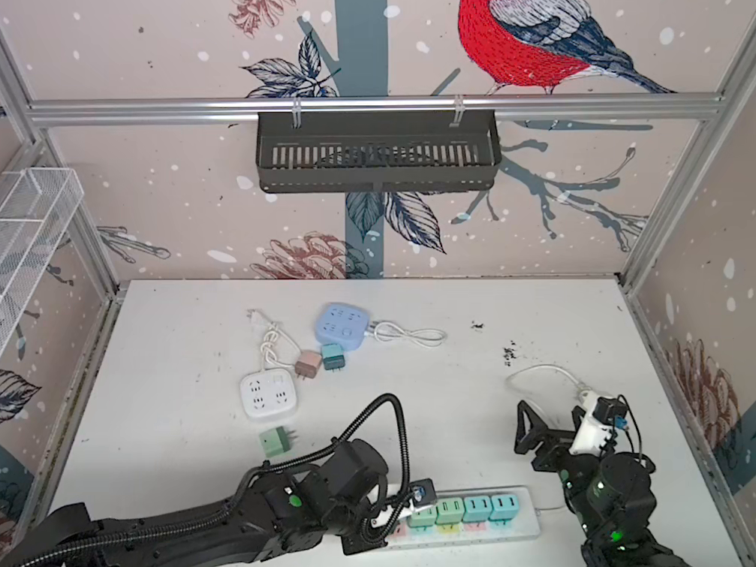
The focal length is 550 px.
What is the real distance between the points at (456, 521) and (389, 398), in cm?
30.3
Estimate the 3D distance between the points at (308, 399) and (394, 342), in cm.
21.4
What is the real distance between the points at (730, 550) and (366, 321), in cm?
72.9
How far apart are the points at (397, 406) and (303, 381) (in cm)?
40.0
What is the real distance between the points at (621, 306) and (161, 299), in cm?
101.3
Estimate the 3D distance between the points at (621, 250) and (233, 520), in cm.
106.7
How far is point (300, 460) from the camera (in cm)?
65.0
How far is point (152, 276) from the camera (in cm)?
126.3
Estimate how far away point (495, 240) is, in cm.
120.5
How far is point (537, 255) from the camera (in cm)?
122.8
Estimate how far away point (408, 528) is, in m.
0.85
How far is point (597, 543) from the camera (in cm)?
67.3
